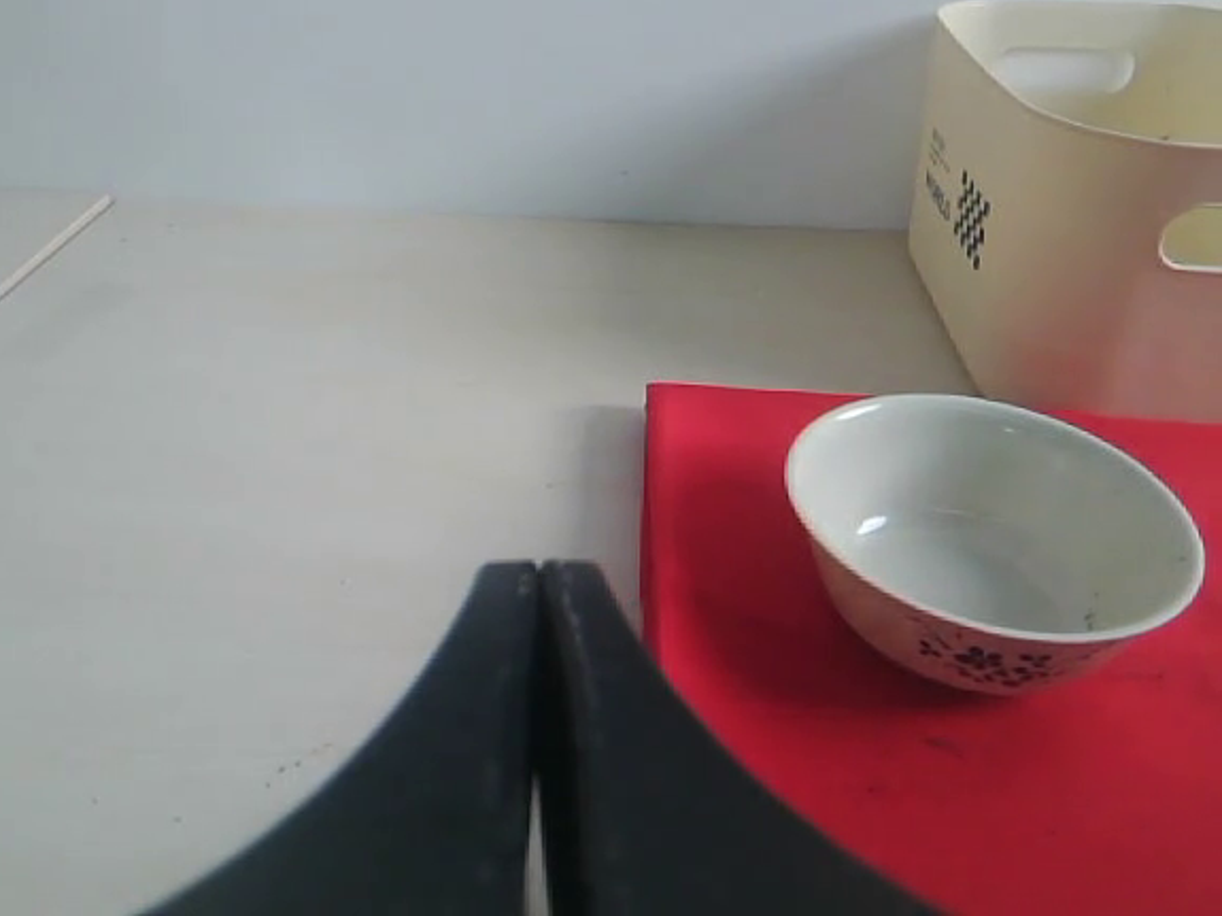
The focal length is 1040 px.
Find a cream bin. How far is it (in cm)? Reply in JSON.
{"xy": [1087, 217], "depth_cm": 33.4}
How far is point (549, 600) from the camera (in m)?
0.104
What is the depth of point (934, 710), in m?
0.258
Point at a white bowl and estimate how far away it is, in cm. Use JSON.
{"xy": [989, 532], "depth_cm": 30.3}
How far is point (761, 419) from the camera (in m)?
0.361
